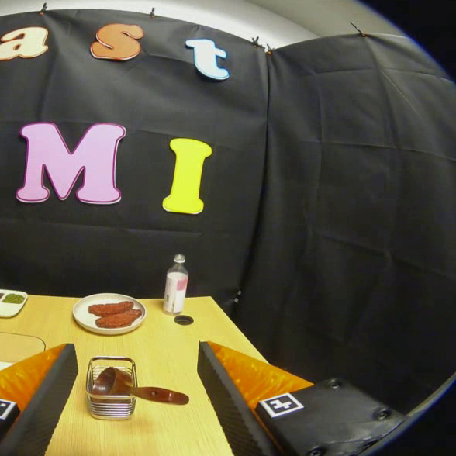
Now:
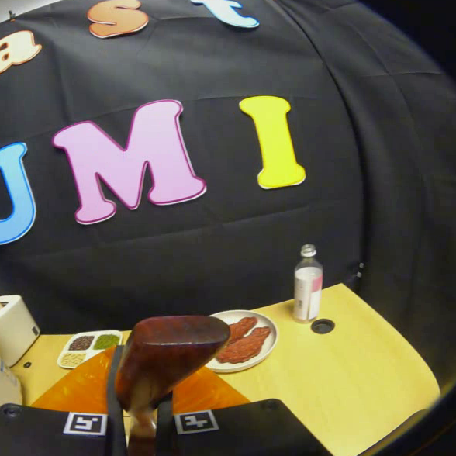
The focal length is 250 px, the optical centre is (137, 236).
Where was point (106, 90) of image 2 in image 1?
[76, 102]
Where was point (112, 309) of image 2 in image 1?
[22, 278]
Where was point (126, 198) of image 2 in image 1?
[59, 190]
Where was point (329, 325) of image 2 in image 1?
[189, 320]
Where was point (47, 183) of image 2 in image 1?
[4, 161]
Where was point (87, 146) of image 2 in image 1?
[44, 142]
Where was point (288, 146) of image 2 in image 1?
[196, 183]
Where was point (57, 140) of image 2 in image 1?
[23, 131]
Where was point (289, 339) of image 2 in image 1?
[154, 322]
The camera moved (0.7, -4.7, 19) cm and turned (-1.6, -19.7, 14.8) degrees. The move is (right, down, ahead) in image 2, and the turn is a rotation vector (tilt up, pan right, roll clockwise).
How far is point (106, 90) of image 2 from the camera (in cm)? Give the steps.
In image 1: (76, 102)
Lens distortion: too large to triangulate
Estimated depth: about 59.1 cm
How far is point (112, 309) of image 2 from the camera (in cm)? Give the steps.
In image 1: (22, 278)
Lens distortion: too large to triangulate
Estimated depth: about 74.4 cm
